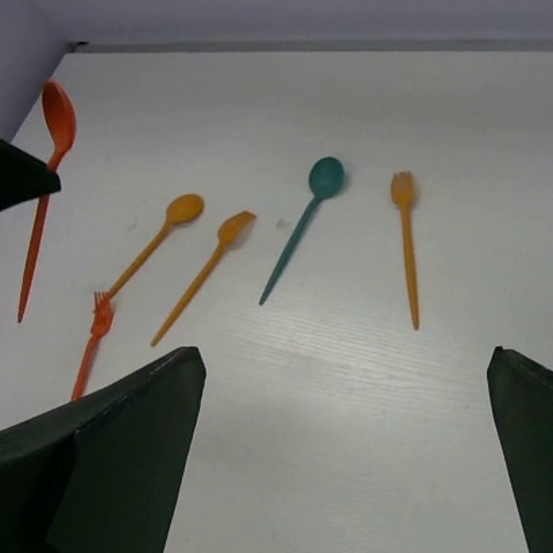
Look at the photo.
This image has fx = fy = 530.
**Which way should the gripper move sideways to line up with the orange spoon located at (57, 105), left or right?**
left

**Image question: is the teal handle located at (290, 246) up or down from the orange spoon located at (57, 105)?**
down

**Seen from the camera, does the teal handle located at (290, 246) appear closer or farther than the orange spoon located at (57, 105)?**
farther

